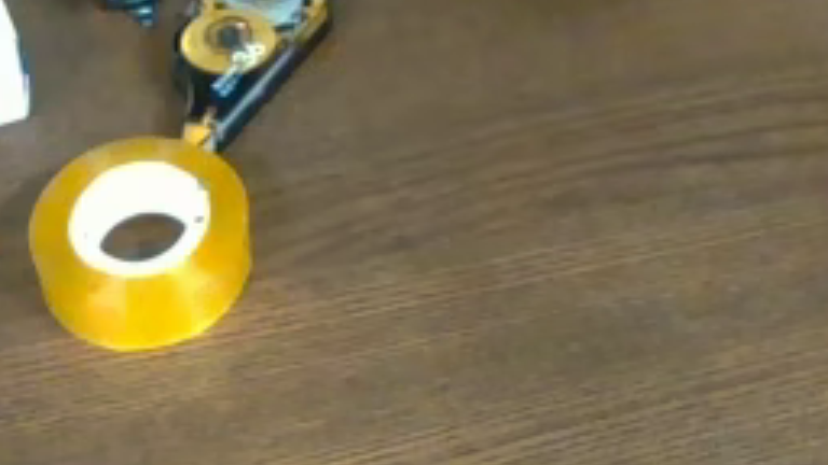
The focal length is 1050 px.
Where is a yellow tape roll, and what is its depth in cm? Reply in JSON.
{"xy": [137, 301], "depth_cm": 25.0}
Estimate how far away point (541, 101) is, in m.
0.336
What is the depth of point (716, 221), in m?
0.307
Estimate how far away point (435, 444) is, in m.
0.250
